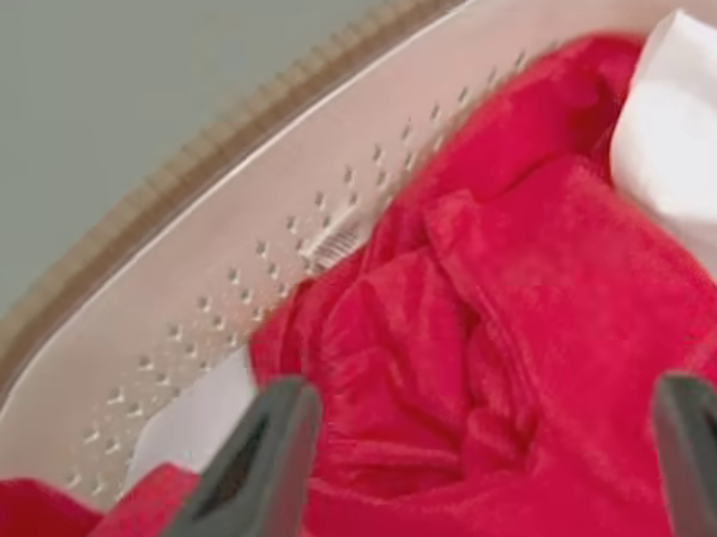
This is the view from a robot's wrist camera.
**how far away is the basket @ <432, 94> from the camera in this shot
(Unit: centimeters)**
~28.4 centimeters.

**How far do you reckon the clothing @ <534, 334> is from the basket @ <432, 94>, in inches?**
~3.6 inches.

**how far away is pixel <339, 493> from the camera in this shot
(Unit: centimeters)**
~23.1 centimeters.

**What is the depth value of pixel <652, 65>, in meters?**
~0.262 meters.

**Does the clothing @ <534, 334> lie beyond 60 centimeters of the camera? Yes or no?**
No.

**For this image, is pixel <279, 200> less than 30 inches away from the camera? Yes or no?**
Yes.

